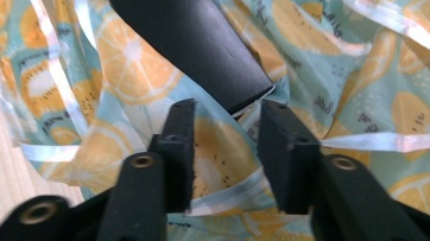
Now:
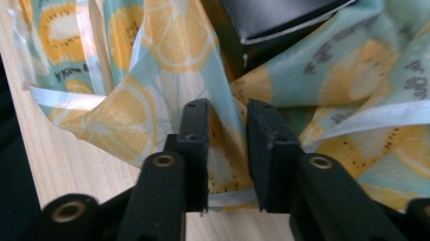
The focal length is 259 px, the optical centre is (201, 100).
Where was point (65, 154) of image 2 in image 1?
hidden
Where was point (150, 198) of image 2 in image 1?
on the gripper
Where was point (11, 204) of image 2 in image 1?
out of view
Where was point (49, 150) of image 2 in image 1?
hidden
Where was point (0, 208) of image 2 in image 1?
out of view
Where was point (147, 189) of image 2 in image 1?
on the gripper
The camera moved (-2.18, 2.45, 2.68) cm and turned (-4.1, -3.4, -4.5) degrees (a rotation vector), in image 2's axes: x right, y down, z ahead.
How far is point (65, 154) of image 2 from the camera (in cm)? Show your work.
Match in image 1: hidden, so can't triangulate
Depth ~ 14.2 cm
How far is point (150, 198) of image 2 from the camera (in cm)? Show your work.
Match in image 1: it moves with the camera, so can't triangulate
Depth ~ 5.7 cm
